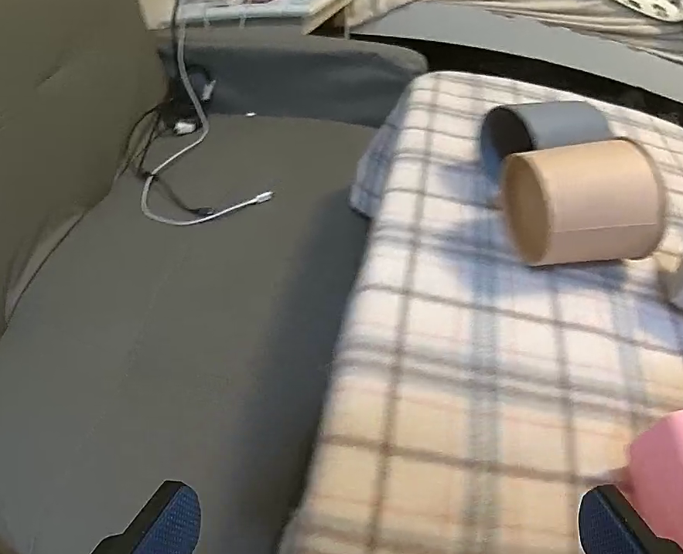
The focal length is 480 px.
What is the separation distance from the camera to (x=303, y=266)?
60.0 cm

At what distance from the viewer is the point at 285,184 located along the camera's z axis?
2.367 ft

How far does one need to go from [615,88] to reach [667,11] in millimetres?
484

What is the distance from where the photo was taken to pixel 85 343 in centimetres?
52.5

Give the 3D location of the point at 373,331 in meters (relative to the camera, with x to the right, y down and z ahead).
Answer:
(0.018, 0.031, 0.264)

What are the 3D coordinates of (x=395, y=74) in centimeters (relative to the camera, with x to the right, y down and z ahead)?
(8.8, -36.5, 79.4)

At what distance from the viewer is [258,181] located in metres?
0.730

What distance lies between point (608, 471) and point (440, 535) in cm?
9.4

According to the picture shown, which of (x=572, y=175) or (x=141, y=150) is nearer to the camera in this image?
(x=572, y=175)

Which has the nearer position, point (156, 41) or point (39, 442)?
point (39, 442)

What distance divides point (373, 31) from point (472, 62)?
434mm

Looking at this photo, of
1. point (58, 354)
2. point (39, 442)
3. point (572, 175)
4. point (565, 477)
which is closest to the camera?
point (565, 477)

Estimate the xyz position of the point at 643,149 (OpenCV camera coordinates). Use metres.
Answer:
(0.194, -0.093, 0.261)

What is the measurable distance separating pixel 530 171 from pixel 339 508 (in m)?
0.217

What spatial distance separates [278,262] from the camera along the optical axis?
60.5 cm

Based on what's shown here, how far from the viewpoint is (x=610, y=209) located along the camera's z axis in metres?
0.251

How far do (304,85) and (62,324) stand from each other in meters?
0.588

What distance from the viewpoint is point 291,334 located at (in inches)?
20.78

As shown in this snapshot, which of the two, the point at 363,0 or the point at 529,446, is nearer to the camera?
the point at 529,446

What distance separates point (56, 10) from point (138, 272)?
1.568 ft

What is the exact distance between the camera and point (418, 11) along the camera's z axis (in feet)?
4.509

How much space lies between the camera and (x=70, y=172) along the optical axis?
2.201 ft

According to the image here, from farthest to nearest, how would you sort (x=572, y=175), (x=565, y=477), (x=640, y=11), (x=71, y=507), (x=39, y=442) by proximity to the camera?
(x=640, y=11) → (x=39, y=442) → (x=71, y=507) → (x=572, y=175) → (x=565, y=477)
